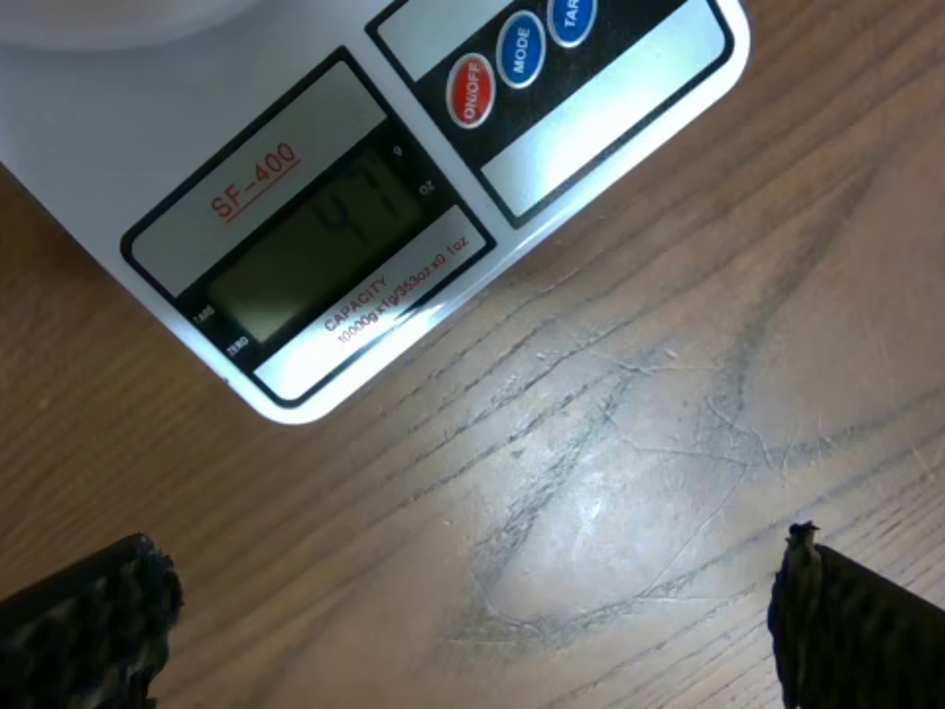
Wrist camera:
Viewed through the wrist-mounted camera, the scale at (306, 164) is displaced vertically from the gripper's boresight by five centimetres up.
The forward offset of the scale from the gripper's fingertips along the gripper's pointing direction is eight centimetres.
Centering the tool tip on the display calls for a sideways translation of three centimetres to the left.
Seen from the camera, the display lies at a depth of fifteen centimetres.
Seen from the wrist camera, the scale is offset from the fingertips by four centimetres to the left.
